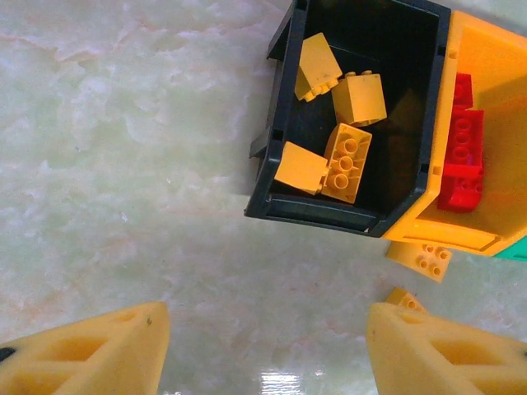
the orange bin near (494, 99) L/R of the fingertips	right
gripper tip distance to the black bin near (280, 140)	13.2 centimetres
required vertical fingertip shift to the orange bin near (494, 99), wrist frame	0.2 centimetres up
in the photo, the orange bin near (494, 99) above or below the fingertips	above
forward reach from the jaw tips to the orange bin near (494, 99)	26.3 centimetres
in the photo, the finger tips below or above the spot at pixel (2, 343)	above
